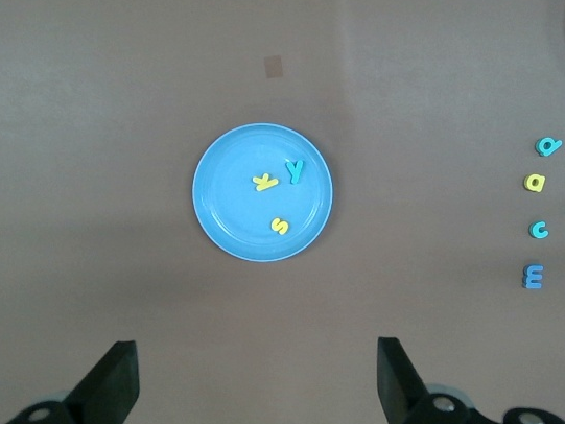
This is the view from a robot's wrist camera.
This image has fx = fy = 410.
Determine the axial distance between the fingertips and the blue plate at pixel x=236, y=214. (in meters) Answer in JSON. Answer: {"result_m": 0.433}
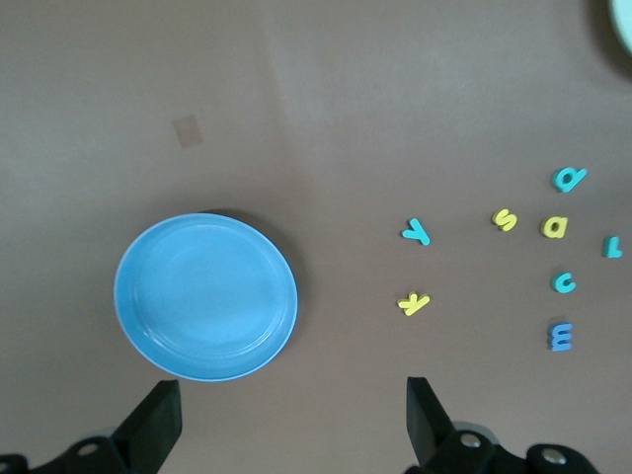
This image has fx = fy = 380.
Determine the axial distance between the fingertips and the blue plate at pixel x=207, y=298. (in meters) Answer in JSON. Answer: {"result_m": 0.271}
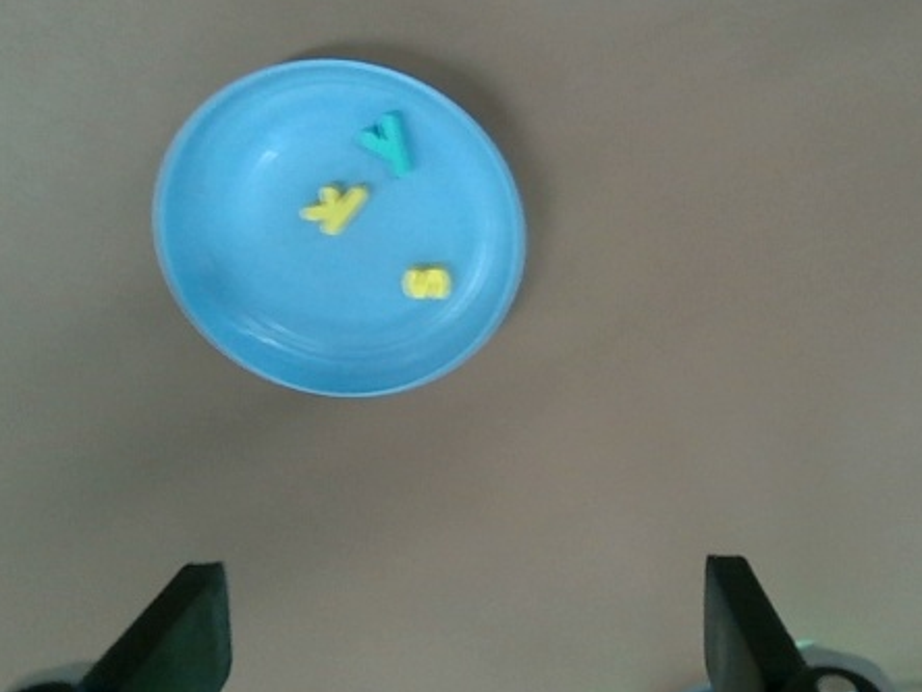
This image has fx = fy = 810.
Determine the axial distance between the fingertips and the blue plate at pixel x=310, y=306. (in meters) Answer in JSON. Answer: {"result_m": 0.313}
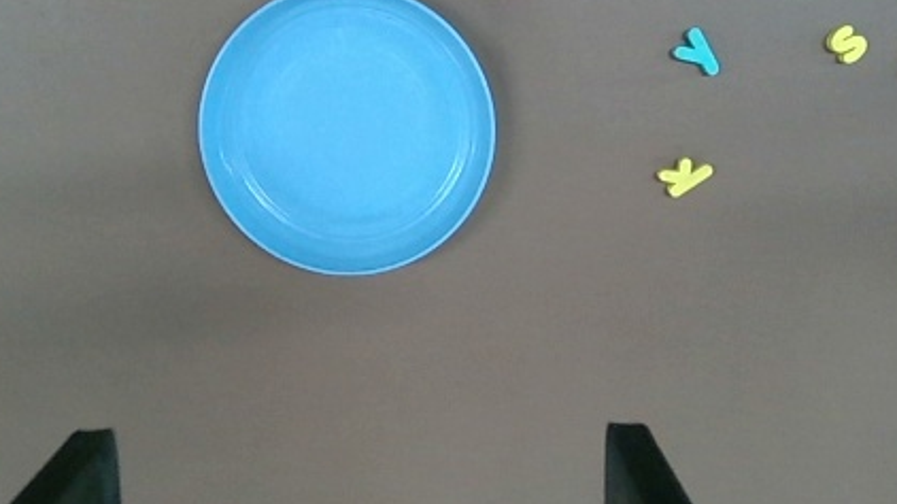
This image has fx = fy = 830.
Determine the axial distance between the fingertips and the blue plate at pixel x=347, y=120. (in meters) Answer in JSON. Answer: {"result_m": 0.408}
